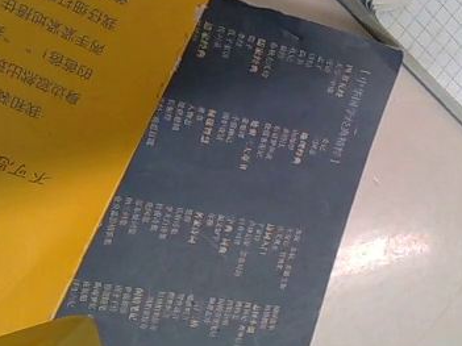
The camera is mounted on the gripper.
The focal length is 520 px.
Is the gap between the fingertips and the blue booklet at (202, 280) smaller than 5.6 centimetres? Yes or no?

no

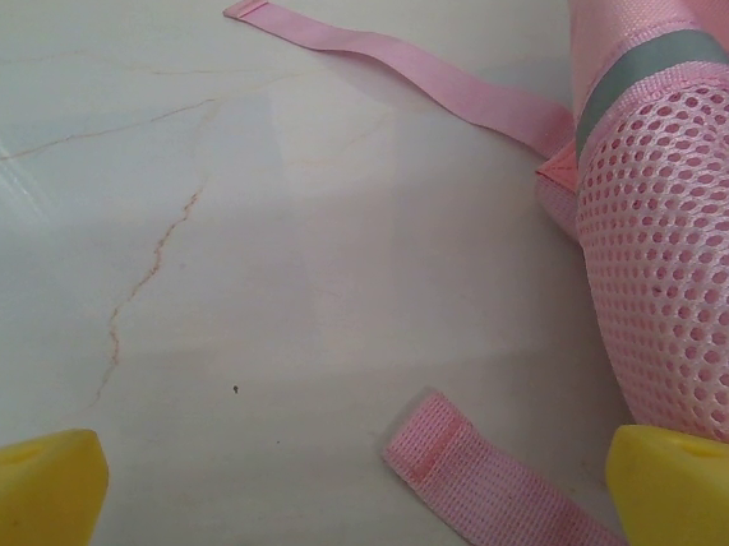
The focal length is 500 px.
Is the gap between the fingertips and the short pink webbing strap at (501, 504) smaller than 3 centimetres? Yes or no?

no

